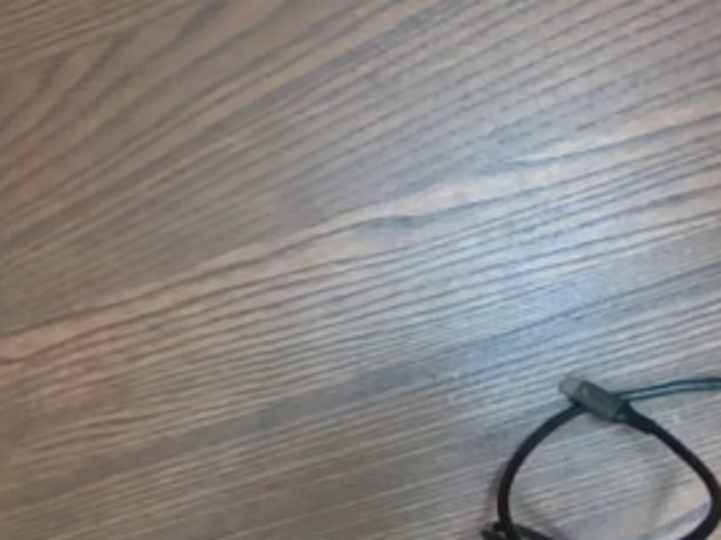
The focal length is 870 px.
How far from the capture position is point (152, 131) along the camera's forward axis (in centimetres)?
41.7

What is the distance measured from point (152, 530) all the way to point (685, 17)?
33.8cm

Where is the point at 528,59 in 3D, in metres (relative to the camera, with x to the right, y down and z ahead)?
(0.077, -0.095, 0.405)

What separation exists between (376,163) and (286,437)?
13.3cm

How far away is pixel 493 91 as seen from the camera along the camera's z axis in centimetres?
40.4

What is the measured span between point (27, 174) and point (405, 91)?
0.607ft

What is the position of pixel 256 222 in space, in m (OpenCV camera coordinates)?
(-0.048, -0.022, 0.407)

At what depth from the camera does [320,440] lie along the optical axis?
0.390m

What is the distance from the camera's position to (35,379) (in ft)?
1.334

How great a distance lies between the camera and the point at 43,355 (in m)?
0.408

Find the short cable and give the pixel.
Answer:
[576,397]

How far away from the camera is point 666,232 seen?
389mm

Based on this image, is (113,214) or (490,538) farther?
(113,214)

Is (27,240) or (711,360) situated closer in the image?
(711,360)

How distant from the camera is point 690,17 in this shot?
0.401m

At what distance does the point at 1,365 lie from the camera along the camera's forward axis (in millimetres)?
409

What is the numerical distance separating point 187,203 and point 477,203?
0.443 ft
